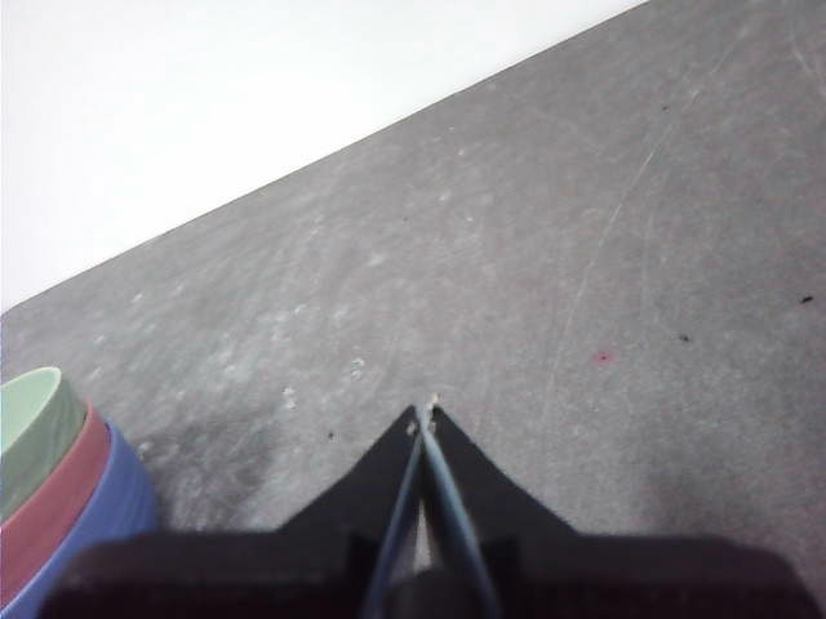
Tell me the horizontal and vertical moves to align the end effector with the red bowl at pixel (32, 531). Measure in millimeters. Left: 158 millimetres; down: 98 millimetres
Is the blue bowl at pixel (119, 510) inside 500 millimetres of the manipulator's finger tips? Yes
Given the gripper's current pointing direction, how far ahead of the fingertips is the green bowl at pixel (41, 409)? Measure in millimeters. 112 millimetres
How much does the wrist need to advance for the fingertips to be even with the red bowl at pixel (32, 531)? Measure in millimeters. 72 millimetres
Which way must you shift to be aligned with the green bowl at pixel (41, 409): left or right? Left
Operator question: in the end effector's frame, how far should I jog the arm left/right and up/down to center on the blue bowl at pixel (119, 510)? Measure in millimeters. Left: 144 millimetres; down: 117 millimetres
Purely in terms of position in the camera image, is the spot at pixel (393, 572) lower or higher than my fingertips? Lower
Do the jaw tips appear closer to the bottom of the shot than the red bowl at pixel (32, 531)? No
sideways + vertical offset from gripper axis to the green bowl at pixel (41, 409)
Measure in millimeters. Left: 170 millimetres; down: 64 millimetres
